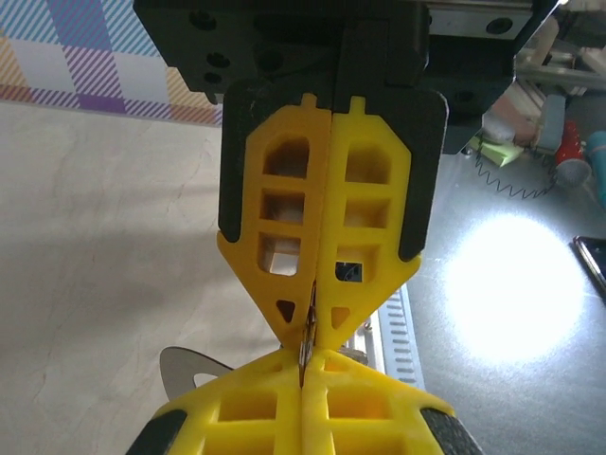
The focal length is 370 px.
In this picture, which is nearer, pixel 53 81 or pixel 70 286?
pixel 70 286

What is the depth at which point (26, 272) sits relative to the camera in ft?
1.38

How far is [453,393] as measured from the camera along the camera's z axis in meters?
0.39

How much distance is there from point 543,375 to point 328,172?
1.492ft

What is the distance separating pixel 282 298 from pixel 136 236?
0.43 m

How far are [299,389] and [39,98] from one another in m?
0.86

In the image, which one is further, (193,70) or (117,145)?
(117,145)

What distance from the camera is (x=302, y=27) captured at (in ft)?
0.30

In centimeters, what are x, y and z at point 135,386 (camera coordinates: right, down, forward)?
(-15.5, 15.0, 35.3)

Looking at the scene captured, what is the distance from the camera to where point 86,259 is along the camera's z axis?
44.1 centimetres

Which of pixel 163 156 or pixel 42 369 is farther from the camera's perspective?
pixel 163 156

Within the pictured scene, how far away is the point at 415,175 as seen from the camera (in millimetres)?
86

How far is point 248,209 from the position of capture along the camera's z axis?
0.293ft

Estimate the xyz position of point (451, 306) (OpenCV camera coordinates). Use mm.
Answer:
(190, 96, 458)

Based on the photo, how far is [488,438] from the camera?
35.8cm

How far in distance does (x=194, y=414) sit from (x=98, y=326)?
15.10 inches

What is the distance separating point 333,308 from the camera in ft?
0.31

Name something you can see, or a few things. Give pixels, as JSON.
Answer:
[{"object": "keyring", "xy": [306, 343]}]
